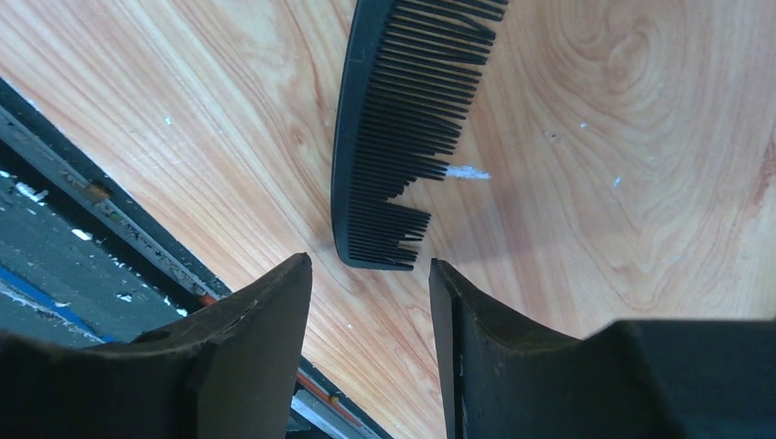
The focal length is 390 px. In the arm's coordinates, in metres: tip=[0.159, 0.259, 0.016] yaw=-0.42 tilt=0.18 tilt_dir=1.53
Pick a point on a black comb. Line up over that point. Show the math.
Black comb: pixel (408, 87)
Going straight down, the gripper lands at: (369, 256)
Error right in the picture ≈ 0.013 m
Error up in the picture ≈ 0.068 m
Picture right, in the arm's axes = (cos(yaw), sin(yaw)) = (cos(-0.42), sin(-0.42)) = (0.913, -0.408)
Picture up, in the arm's axes = (-sin(yaw), cos(yaw)) = (0.408, 0.913)
Move = error right * picture right + error up * picture up = 0.013 * (0.913, -0.408) + 0.068 * (0.408, 0.913) = (0.040, 0.057) m
New position = tip + move = (0.159, 0.259) + (0.040, 0.057) = (0.199, 0.316) m
Distance to move = sqrt(0.040^2 + 0.057^2) = 0.070 m
Lined up before the move (within 0.02 m)? 0.070 >= 0.02, so no
